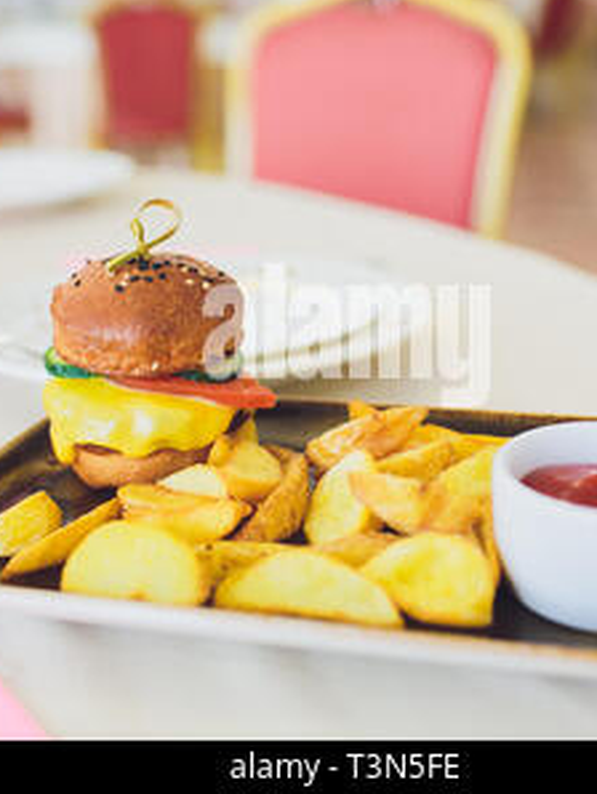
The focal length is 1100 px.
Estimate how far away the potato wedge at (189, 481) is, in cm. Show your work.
Endpoints: (158, 482), (228, 492)
True size ≈ 3.9 cm
Apparent size = √((228 - 158)² + (492 - 482)²) = 71 px
Depth = focal length × true size / apparent size = 1100 × 3.9 / 71 = 60.4 cm
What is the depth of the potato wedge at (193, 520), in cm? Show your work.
Endpoints: (122, 516), (247, 516)
True size ≈ 6.4 cm
Apparent size = 247 - 122 = 125 px
Depth = focal length × true size / apparent size = 1100 × 6.4 / 125 = 56.3 cm
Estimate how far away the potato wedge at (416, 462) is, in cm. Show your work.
Endpoints: (380, 471), (454, 443)
True size ≈ 4.4 cm
Apparent size = √((454 - 380)² + (471 - 443)²) = 79 px
Depth = focal length × true size / apparent size = 1100 × 4.4 / 79 = 61.3 cm
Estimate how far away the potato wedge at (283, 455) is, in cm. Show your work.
Endpoints: (265, 449), (303, 456)
True size ≈ 2.3 cm
Apparent size = √((303 - 265)² + (456 - 449)²) = 39 px
Depth = focal length × true size / apparent size = 1100 × 2.3 / 39 = 64.9 cm
